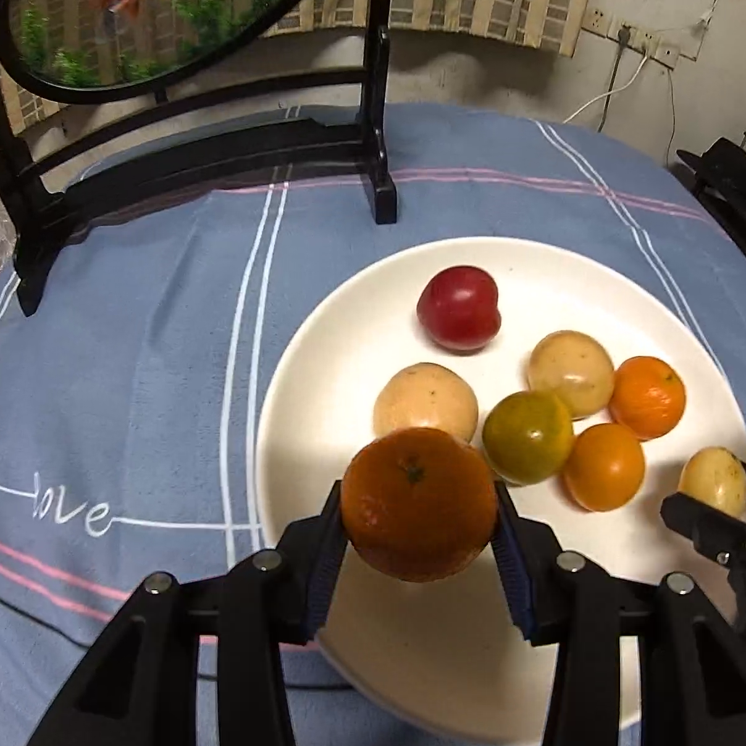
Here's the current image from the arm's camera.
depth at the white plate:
0.12 m
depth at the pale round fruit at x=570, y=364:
0.17 m
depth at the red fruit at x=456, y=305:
0.17 m
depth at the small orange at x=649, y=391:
0.16 m
